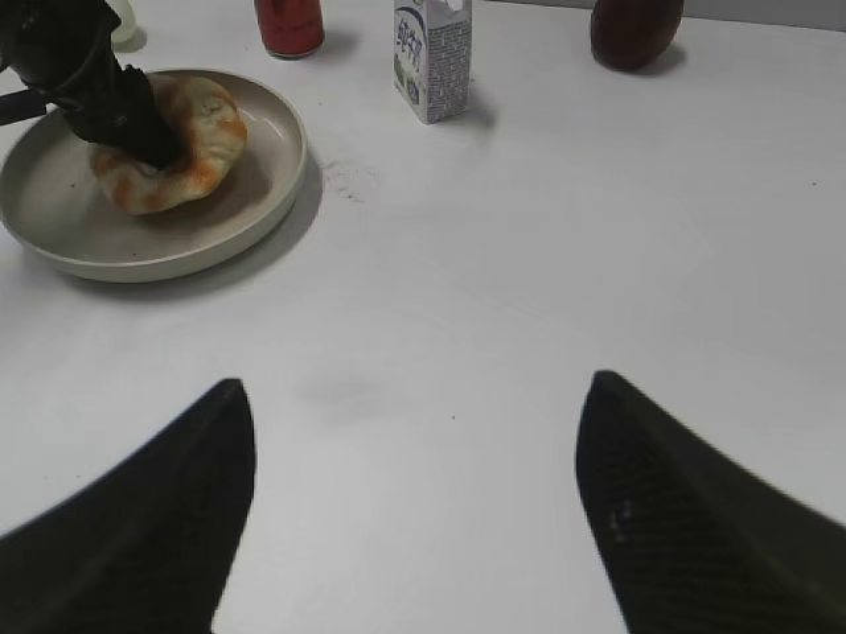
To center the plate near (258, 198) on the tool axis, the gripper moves 0.107 m to the left and 0.055 m down.
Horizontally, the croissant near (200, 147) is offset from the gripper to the left.
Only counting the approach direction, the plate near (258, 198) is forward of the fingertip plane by 0.345 m.
